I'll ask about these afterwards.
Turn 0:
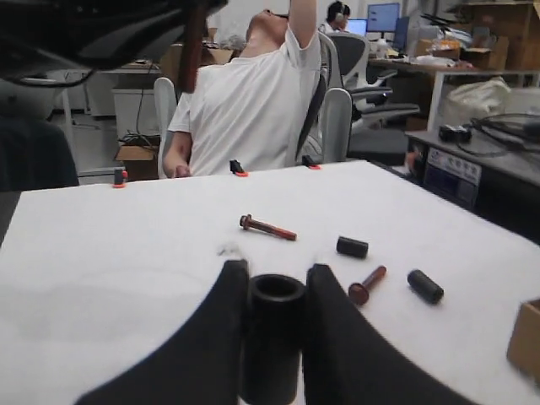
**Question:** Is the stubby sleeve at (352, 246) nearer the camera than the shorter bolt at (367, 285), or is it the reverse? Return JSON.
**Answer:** {"value": "shorter bolt"}

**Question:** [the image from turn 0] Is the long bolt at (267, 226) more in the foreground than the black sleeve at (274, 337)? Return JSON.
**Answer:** {"value": false}

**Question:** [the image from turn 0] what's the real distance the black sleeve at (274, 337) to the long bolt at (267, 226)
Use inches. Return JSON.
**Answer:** {"value_in": 15.5}

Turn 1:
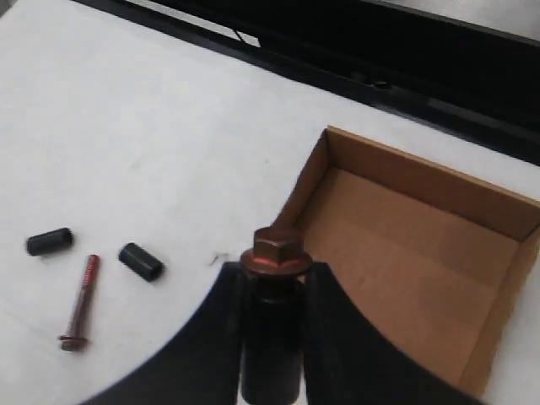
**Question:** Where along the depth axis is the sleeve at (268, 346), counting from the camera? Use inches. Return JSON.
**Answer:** {"value_in": 4.2}

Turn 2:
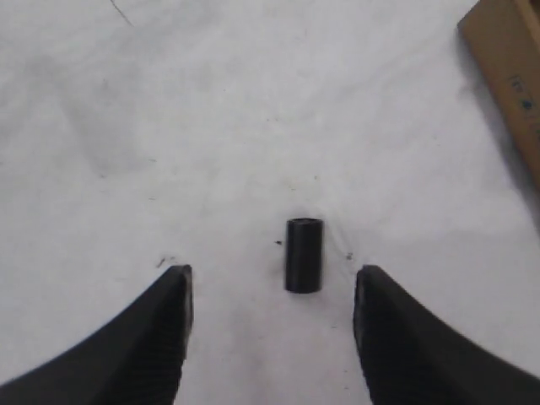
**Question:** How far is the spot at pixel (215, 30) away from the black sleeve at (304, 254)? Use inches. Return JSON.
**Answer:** {"value_in": 4.9}

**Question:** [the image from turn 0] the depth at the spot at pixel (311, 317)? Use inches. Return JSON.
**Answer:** {"value_in": 4.0}

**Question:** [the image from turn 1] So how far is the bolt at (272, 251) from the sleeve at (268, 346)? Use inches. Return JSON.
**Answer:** {"value_in": 1.0}

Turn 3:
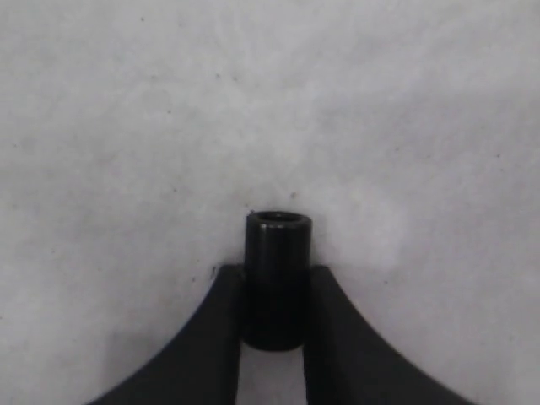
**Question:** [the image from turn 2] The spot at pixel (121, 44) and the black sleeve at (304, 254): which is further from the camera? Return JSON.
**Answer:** {"value": "spot at pixel (121, 44)"}

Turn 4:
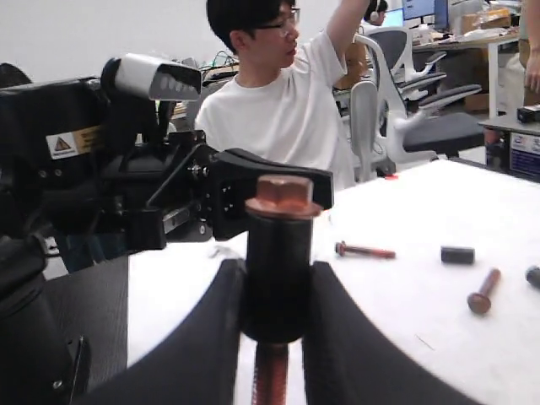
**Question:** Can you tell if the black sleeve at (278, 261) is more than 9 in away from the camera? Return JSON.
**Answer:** {"value": false}

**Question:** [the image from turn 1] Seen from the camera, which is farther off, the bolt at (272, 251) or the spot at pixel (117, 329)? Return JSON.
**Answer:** {"value": "spot at pixel (117, 329)"}

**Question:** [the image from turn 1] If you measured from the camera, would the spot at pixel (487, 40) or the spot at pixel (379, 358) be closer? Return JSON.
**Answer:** {"value": "spot at pixel (379, 358)"}

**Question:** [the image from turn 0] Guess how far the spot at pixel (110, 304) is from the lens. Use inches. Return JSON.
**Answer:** {"value_in": 14.3}

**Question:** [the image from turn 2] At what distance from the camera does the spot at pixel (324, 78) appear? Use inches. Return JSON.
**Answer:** {"value_in": 8.2}

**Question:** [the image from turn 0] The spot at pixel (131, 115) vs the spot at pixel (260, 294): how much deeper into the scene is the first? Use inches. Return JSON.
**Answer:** {"value_in": 99.7}

